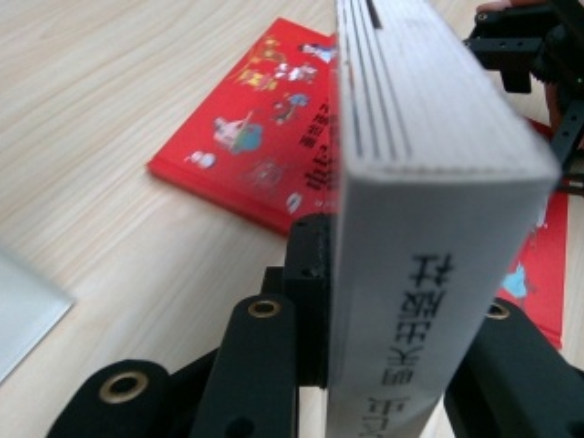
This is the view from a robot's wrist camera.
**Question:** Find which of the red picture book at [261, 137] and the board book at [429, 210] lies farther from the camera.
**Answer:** the red picture book

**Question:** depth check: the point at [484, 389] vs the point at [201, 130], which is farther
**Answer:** the point at [201, 130]

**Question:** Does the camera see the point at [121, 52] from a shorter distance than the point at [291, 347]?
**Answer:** no

